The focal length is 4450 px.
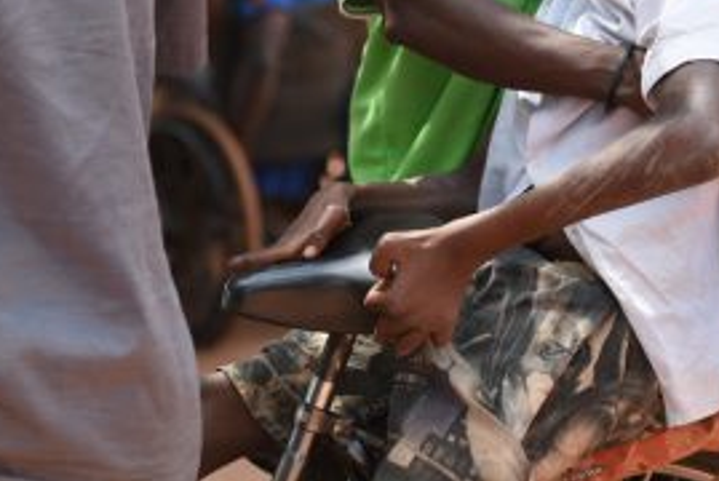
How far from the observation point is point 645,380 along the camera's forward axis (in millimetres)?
4821

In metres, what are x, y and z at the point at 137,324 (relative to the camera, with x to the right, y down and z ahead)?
(-0.20, 0.07, 3.96)

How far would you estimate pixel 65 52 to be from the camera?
3.88 metres

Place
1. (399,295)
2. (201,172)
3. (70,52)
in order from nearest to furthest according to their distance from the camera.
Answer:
(70,52)
(399,295)
(201,172)

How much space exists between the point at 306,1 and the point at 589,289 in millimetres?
9115

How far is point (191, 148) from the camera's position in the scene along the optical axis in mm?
13215

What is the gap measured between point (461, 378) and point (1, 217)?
3.23 ft

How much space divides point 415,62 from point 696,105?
84cm

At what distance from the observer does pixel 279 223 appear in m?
15.6

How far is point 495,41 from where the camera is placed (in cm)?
463

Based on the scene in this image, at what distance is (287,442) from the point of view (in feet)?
16.5

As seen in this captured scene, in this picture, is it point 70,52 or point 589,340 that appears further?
point 589,340

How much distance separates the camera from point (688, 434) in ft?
16.2

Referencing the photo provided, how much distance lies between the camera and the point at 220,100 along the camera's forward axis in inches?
553

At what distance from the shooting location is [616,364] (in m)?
4.79

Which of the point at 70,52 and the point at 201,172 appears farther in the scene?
the point at 201,172

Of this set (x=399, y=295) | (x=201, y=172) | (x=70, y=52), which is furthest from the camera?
(x=201, y=172)

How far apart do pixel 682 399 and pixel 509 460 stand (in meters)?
0.20

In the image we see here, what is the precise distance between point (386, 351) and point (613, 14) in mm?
601

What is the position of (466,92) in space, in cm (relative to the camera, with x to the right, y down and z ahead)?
(12, -17, 517)

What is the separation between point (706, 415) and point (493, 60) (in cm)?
47

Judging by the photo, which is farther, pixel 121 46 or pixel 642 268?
pixel 642 268

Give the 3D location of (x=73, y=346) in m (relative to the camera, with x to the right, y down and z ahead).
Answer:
(-0.25, 0.09, 3.88)
